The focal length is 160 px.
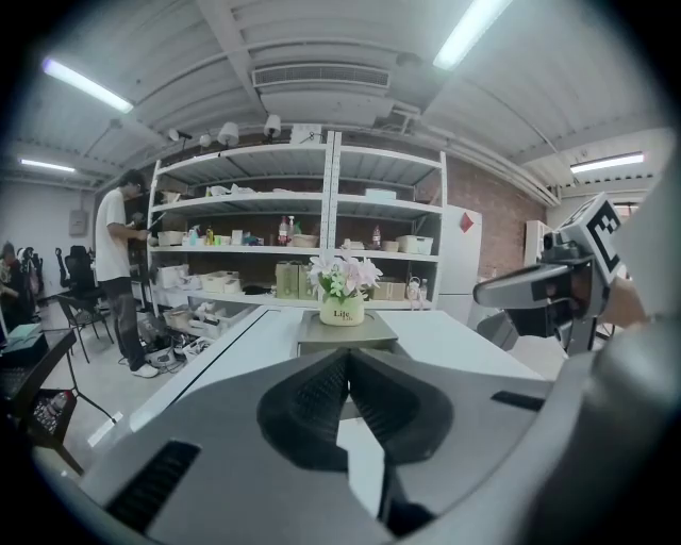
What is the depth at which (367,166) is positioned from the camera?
4.535 ft

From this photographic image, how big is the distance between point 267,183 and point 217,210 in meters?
0.649

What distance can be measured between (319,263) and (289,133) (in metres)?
2.185

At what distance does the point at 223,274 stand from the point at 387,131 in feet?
8.054

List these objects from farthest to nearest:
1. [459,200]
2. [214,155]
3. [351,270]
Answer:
[459,200], [214,155], [351,270]

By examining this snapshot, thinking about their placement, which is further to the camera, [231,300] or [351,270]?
[231,300]

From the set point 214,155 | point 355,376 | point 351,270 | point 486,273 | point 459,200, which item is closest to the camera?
point 355,376

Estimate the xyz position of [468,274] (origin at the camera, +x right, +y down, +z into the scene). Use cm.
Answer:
(127.0, 1.7, 139.4)

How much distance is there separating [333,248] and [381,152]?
889 millimetres

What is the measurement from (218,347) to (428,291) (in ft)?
5.136

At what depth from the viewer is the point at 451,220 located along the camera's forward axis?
4.273 feet

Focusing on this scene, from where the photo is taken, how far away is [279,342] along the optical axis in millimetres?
393

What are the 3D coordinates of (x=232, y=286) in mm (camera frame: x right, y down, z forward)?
(-984, 129, 1258)

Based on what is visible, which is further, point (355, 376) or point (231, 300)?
point (231, 300)

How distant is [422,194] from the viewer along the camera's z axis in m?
1.849

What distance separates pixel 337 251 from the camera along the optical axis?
1223 millimetres

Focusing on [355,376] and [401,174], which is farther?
[401,174]

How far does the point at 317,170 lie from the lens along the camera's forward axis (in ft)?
5.067

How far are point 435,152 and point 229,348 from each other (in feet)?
9.313

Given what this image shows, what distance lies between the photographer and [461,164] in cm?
181.6

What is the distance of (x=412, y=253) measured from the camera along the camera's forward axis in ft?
4.135

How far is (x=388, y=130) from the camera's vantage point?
60.33 inches

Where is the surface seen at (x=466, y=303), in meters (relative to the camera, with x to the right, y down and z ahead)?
(1.295, 0.333, 1.439)
